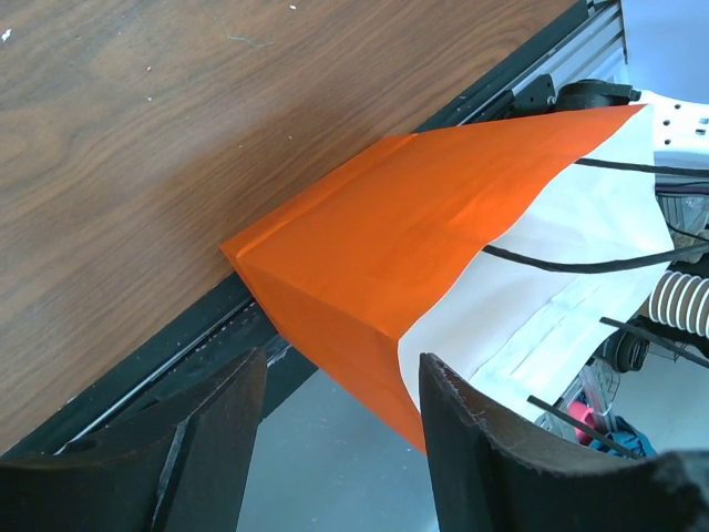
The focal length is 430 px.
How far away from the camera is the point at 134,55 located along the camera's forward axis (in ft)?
1.056

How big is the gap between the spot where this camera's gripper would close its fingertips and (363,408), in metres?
0.424

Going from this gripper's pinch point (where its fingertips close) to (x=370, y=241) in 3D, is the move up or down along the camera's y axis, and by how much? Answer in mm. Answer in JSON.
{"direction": "up", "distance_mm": 42}

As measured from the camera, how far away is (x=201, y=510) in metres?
0.088

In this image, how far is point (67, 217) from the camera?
32.3 cm

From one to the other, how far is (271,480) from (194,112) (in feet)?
1.302

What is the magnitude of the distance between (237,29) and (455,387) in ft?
1.212

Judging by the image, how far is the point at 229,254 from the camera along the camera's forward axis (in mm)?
379

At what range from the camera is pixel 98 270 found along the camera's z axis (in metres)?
0.344

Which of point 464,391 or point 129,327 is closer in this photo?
point 464,391

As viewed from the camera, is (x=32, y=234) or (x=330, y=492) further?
(x=330, y=492)

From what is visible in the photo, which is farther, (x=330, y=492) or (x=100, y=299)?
(x=330, y=492)

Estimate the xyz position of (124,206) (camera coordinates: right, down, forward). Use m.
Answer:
(-0.190, -0.050, 0.343)

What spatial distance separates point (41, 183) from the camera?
309 mm

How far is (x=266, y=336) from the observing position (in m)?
0.444

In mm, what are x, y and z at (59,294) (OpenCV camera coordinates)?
(-236, 19, 333)

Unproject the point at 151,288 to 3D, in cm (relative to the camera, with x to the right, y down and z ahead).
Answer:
(-18.2, 1.7, 37.0)

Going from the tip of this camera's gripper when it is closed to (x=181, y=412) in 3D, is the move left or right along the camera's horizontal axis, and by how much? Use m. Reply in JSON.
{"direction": "left", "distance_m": 0.027}

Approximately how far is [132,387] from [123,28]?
0.291m

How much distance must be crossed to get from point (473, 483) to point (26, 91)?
0.367 m

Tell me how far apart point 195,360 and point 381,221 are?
24.4 centimetres

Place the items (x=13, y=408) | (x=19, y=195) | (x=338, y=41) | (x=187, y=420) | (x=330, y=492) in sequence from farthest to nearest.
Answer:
(x=330, y=492) → (x=338, y=41) → (x=13, y=408) → (x=19, y=195) → (x=187, y=420)

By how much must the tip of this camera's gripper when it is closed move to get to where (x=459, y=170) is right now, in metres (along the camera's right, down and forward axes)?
(0.073, -0.090, 0.138)

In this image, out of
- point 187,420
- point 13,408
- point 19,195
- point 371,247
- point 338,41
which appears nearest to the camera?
point 187,420

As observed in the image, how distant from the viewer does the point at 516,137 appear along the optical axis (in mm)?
288

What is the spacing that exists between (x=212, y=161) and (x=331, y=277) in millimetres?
195

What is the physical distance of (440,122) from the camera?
1.671ft
